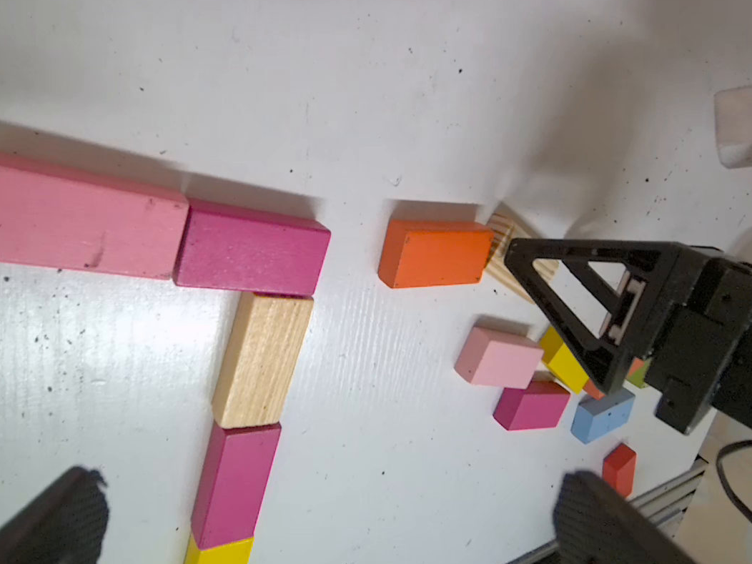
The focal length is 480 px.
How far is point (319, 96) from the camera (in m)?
0.20
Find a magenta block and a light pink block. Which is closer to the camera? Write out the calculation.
Magenta block: pixel (252, 251), depth ~ 18.7 cm
Light pink block: pixel (500, 359), depth ~ 29.5 cm
Depths: 18.7 < 29.5
Closer to the camera: magenta block
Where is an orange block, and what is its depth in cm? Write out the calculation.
Location: (433, 251)
Opposite edges: (435, 285), (436, 222)
Size in the image = sqrt((436 - 435)**2 + (285 - 222)**2) = 63 px
Actual size ~ 3.2 cm
Distance = focal length * actual size / size in the image = 480 * 3.2 / 63 = 24.4 cm
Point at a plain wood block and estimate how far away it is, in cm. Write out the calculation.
Location: (266, 329)
Opposite edges: (240, 427), (278, 296)
Size in the image = sqrt((278 - 240)**2 + (427 - 296)**2) = 136 px
Actual size ~ 6.0 cm
Distance = focal length * actual size / size in the image = 480 * 6.0 / 136 = 21.2 cm
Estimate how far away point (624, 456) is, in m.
0.46
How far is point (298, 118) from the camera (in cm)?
19.4
